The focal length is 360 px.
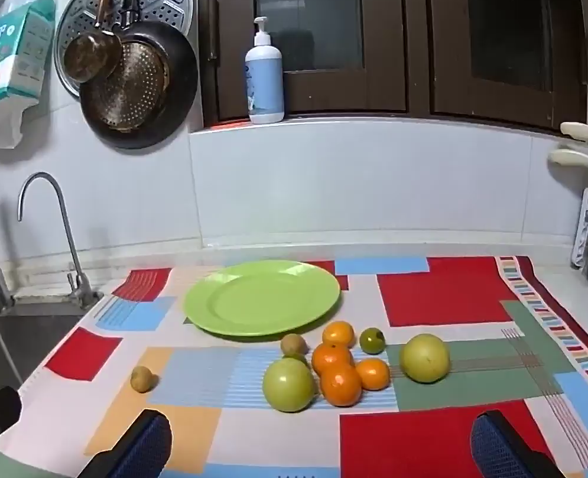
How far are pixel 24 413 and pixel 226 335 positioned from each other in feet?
0.915

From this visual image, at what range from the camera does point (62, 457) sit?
9.73 inches

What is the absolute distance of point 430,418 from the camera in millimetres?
280

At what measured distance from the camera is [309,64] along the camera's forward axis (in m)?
0.601

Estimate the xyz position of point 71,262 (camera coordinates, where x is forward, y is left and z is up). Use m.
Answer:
(0.662, 0.468, -0.028)

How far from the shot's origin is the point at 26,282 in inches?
26.81

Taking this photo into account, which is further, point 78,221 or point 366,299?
point 78,221

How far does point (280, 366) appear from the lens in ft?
1.023

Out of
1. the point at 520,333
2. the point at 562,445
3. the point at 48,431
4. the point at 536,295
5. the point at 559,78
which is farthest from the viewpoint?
the point at 559,78

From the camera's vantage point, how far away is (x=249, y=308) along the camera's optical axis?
0.493m

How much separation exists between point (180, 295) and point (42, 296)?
36.3 centimetres

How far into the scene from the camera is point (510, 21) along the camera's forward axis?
0.521 m

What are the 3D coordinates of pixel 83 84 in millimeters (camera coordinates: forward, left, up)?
(514, 361, 281)

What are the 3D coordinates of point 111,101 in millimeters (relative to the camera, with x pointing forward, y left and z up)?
(520, 300, 237)

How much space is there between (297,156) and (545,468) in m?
0.557

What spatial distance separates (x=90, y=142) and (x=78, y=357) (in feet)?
1.295

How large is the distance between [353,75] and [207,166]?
0.295 m

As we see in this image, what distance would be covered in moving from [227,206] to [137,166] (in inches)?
7.20

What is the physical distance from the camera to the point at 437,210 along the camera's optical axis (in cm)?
58.8

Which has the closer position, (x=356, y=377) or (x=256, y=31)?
(x=356, y=377)

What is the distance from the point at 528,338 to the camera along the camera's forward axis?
0.375 metres

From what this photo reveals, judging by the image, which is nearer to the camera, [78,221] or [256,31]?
[256,31]

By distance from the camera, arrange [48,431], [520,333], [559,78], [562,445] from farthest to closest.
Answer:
[559,78], [520,333], [48,431], [562,445]
